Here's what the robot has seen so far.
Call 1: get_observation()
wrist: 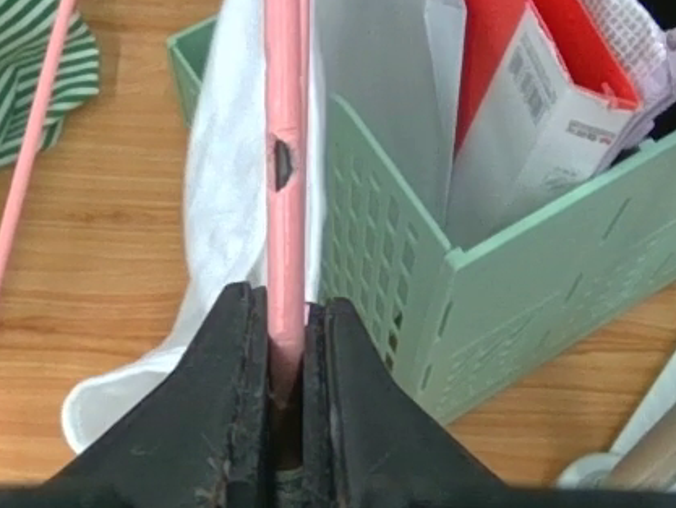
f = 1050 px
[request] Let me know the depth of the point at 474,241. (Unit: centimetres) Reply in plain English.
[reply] 41.4 centimetres or so.
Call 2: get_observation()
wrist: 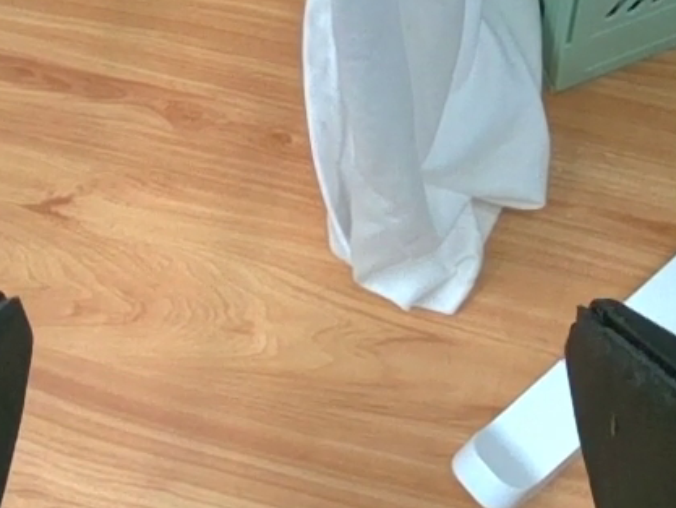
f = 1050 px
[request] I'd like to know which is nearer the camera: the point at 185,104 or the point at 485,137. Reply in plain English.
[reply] The point at 485,137, by the look of it.
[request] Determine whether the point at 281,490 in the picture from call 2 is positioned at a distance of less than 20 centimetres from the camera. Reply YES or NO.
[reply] NO.
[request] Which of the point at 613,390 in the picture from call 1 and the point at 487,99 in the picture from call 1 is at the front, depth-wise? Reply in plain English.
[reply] I'd say the point at 487,99 in the picture from call 1.
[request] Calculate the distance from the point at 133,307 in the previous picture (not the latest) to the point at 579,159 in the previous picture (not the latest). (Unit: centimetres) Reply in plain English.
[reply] Looks like 34.9 centimetres.
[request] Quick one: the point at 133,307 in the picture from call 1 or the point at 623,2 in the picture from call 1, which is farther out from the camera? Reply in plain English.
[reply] I'd go with the point at 133,307 in the picture from call 1.
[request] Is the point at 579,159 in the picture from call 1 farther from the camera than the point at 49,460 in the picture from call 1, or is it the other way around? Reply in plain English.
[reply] Probably the point at 49,460 in the picture from call 1.
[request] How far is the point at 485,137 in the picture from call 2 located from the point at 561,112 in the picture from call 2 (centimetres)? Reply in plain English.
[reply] The distance is about 11.0 centimetres.
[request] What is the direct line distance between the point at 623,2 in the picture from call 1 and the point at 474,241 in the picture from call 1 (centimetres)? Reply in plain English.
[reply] Around 12.2 centimetres, point to point.
